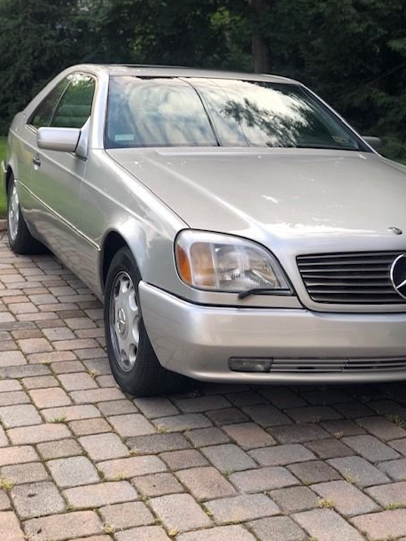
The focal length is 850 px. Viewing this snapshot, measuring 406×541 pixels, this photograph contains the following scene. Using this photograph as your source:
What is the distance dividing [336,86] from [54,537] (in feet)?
40.4

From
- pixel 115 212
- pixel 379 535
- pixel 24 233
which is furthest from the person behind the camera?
pixel 24 233

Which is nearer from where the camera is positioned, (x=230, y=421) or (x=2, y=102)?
(x=230, y=421)

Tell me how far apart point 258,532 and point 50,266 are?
13.7 feet

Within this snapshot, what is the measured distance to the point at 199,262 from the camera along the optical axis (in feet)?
11.9

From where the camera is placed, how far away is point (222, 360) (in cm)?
364

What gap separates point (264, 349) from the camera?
3.59 m

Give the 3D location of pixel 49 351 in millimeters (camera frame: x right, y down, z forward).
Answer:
(-878, 466, 4849)

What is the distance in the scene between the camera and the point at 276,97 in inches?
218

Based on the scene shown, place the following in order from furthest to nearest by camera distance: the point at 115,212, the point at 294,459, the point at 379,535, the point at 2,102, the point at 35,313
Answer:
the point at 2,102, the point at 35,313, the point at 115,212, the point at 294,459, the point at 379,535

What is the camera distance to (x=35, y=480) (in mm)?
3343

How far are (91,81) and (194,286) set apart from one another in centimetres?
244

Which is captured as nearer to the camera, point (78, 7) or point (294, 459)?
point (294, 459)

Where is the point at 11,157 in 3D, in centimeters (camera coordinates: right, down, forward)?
(-160, -94, 705)

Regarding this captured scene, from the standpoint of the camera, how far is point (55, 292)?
239 inches

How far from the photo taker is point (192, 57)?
57.0 ft

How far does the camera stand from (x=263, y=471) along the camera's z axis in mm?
3494

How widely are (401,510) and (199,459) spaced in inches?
33.5

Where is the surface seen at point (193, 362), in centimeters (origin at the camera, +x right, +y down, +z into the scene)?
(-4, 40, 366)

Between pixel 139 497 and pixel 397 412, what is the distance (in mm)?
1537

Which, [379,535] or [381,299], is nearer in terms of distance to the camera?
[379,535]

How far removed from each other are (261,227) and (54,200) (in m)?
2.20

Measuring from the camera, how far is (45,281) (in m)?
6.38
